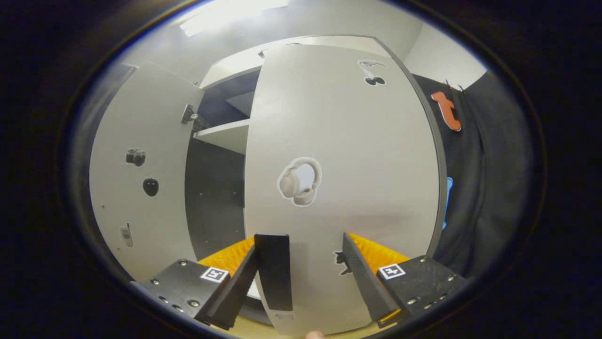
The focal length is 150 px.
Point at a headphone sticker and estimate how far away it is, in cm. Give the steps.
Position in the image: (302, 197)
Endpoints: (283, 169), (317, 190)
Size in the image = sqrt((317 - 283)^2 + (190 - 169)^2) = 40 px
Real size: about 4.4 cm
Distance from the camera = focal length * real size / size in the image = 150 * 4.4 / 40 = 16.5 cm
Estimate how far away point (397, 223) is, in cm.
13.7
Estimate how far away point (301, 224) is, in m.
0.152
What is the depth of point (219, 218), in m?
0.419
